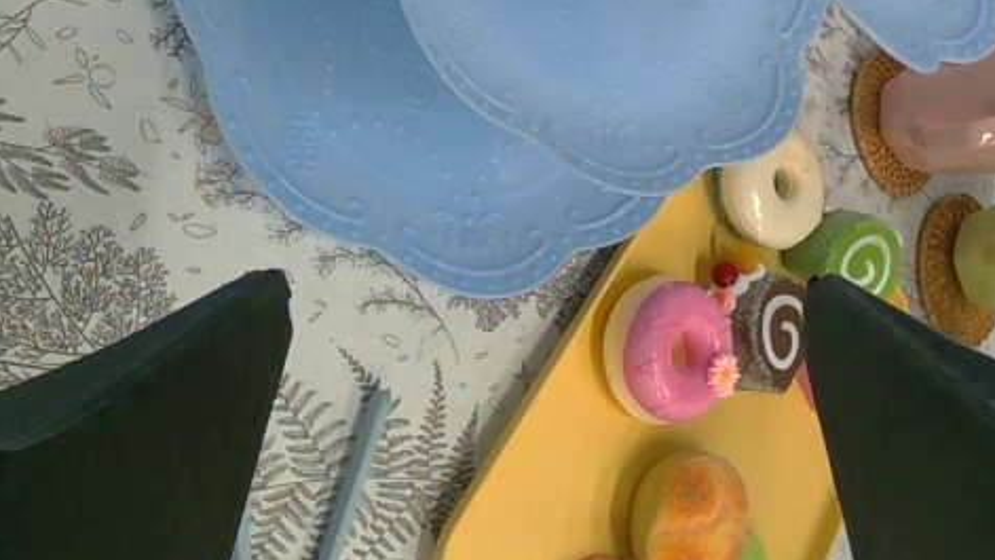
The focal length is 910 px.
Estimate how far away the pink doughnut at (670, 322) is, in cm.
41.1
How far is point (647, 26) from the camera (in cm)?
32.5
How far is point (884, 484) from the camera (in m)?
0.112
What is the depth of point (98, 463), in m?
0.088
